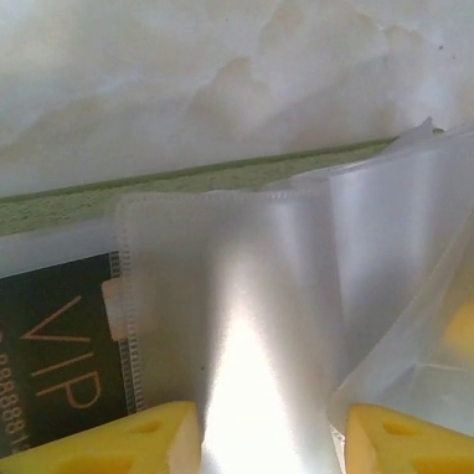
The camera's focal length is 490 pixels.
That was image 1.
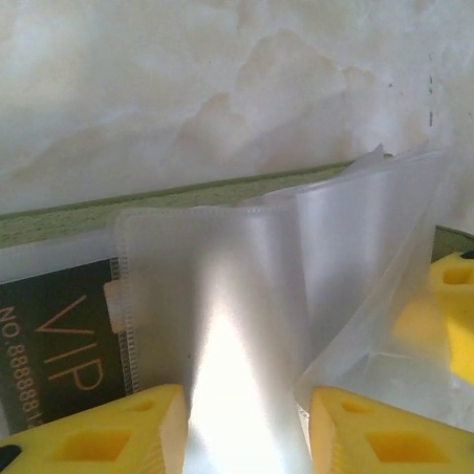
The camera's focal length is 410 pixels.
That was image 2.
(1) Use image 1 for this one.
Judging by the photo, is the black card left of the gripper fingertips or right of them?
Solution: left
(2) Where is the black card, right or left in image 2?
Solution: left
